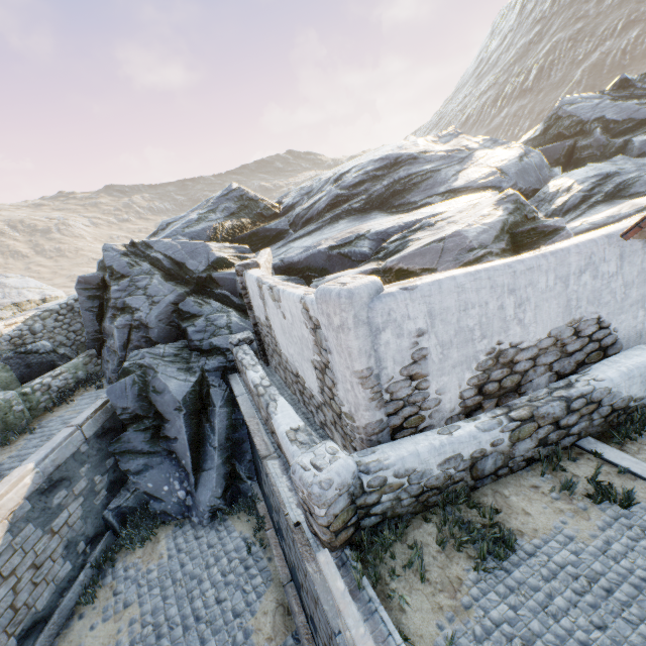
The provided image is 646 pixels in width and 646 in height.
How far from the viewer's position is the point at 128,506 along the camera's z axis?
9.70 metres

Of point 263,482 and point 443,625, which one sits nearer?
point 443,625

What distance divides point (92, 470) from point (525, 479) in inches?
417

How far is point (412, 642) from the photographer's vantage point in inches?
127

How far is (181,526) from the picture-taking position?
9078 millimetres

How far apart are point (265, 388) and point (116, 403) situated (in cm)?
577

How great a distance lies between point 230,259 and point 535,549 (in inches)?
473

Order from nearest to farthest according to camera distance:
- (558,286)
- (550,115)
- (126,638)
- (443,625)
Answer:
(443,625), (558,286), (126,638), (550,115)

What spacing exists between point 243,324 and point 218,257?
3.18 m

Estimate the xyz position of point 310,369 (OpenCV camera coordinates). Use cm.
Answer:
(-23, 86, 595)

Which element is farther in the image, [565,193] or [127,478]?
[565,193]

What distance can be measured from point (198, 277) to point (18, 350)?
6382mm

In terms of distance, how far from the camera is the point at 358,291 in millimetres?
3900

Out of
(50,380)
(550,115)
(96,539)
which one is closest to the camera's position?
(96,539)

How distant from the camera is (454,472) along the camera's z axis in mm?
4457

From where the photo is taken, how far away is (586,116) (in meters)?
17.6

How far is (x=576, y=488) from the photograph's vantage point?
14.2ft

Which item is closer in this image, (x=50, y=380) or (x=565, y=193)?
(x=50, y=380)

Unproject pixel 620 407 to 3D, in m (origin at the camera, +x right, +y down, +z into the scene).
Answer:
(4.59, 1.30, 4.98)

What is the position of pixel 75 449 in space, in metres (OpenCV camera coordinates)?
(-6.63, 3.39, 8.64)

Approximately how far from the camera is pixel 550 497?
4293mm

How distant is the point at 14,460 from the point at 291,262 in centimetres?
1038

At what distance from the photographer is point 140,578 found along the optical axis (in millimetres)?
8000
